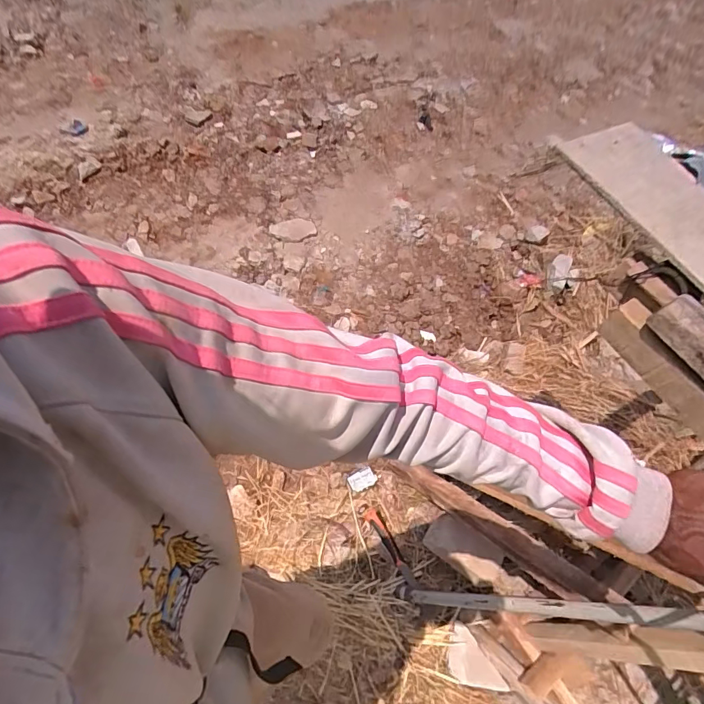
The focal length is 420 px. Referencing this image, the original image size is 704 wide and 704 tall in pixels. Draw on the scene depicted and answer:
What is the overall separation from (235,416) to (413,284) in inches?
70.08

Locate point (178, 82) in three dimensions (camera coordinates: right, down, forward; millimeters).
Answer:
(-833, -1294, 2003)

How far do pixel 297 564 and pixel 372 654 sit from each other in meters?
0.313

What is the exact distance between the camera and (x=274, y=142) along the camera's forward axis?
2.060 meters

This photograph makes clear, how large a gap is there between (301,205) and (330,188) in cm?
20.2

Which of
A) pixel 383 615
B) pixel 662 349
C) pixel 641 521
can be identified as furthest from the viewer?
pixel 383 615

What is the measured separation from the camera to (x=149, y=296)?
200 millimetres

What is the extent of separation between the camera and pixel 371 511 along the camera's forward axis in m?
1.330

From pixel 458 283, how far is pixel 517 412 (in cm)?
176.6

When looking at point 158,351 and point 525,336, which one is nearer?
point 158,351

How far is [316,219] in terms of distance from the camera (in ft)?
6.595

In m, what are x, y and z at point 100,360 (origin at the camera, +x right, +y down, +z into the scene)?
(-0.106, 0.003, 0.176)

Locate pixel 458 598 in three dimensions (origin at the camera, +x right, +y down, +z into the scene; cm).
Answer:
(26.9, 62.1, 105.1)

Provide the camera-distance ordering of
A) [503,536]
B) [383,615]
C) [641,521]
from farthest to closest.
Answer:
[383,615] > [503,536] > [641,521]

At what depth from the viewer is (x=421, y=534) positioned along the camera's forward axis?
1.319 m

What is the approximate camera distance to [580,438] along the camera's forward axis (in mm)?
345

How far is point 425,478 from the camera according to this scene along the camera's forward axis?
1.297 metres

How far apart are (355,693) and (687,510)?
1123 millimetres

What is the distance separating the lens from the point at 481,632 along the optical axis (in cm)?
120.7

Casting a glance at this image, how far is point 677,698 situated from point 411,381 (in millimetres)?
1437

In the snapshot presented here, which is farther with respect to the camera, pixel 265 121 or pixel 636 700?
pixel 265 121

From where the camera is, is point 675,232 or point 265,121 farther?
point 265,121

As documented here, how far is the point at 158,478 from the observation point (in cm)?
20.1
